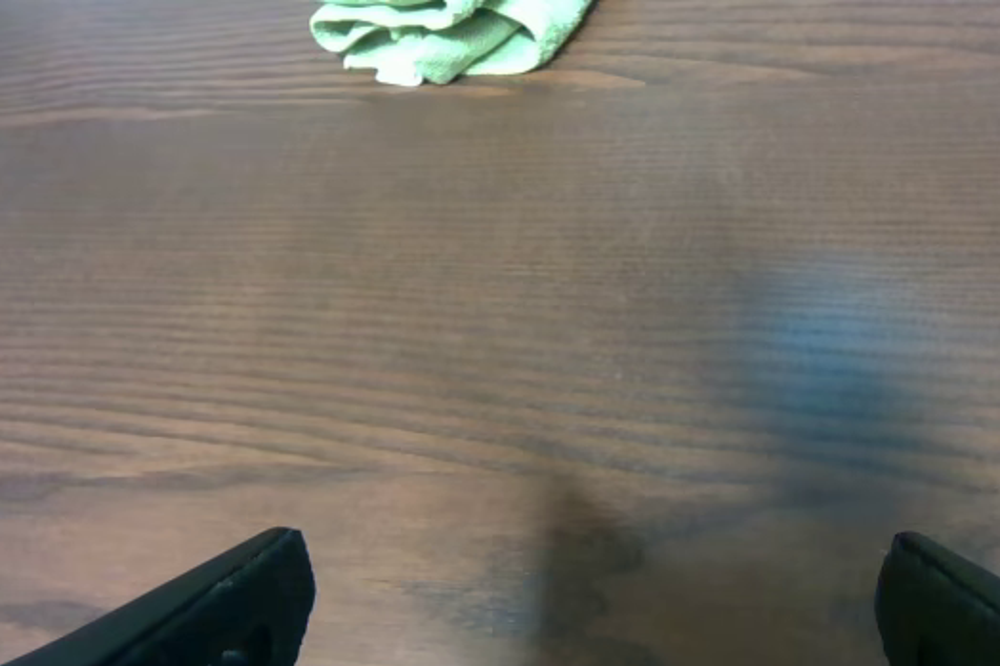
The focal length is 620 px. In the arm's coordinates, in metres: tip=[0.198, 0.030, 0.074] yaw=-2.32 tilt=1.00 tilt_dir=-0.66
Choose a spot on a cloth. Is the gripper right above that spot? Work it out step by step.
Cloth: at (434, 41)
Where the gripper would land: (628, 630)
Error right in the picture ≈ -0.080 m
Error up in the picture ≈ 0.242 m
Picture right, in the arm's axes = (cos(yaw), sin(yaw)) = (cos(-2.32), sin(-2.32)) = (-0.681, -0.732)
Picture up, in the arm's axes = (-sin(yaw), cos(yaw)) = (0.732, -0.681)
Move = error right × picture right + error up × picture up = -0.080 × (-0.681, -0.732) + 0.242 × (0.732, -0.681) = (0.232, -0.106) m
Goal = tip + move = (0.198, 0.030) + (0.232, -0.106) = (0.430, -0.076) m
Distance to move = √(0.232² + (-0.106)²) = 0.255 m
Lined up (within 0.02 m)? 0.255 ≥ 0.02, so no
